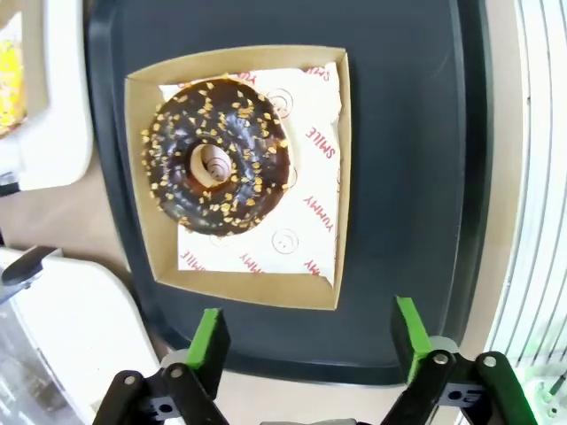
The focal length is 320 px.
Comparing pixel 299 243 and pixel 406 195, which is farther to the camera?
pixel 299 243

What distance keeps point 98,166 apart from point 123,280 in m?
0.111

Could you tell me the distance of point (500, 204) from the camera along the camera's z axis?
0.172 meters

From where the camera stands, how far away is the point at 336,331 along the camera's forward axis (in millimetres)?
238

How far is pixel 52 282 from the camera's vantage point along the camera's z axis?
29.6 cm

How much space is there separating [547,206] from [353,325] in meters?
0.270

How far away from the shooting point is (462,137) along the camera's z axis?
6.58 inches

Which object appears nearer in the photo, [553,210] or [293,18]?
[293,18]

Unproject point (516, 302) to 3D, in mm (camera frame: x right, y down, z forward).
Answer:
(299, 109, 324)

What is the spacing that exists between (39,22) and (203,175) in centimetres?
23.5

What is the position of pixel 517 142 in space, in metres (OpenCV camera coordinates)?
(0.144, -0.046, 0.156)

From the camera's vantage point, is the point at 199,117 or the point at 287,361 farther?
the point at 287,361

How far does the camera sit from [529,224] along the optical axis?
0.292 meters

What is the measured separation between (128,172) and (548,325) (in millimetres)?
533

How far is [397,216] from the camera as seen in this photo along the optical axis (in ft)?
0.639

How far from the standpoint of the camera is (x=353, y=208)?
201 millimetres

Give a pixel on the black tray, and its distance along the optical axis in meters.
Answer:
(407, 133), 0.176 meters

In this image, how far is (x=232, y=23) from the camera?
17.7 cm
